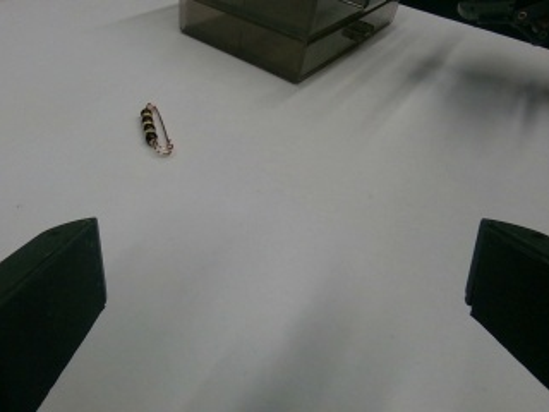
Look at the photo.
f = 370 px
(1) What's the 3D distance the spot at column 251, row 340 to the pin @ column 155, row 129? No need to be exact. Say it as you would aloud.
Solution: One hundred forty-five millimetres.
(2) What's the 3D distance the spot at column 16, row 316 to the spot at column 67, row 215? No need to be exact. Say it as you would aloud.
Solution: One hundred thirty-seven millimetres.
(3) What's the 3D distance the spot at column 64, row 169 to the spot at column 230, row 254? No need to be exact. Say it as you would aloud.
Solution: One hundred eight millimetres.
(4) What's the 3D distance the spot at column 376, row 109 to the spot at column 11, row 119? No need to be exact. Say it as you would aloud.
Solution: Two hundred sixty-four millimetres.
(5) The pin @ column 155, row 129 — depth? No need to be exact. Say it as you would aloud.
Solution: Two hundred thirty-two millimetres.
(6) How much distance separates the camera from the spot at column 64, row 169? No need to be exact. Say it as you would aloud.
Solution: Two hundred two millimetres.
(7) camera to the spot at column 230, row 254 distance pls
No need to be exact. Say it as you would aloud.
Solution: One hundred eighty-four millimetres.
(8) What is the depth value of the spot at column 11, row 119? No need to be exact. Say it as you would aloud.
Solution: Two hundred twenty-two millimetres.
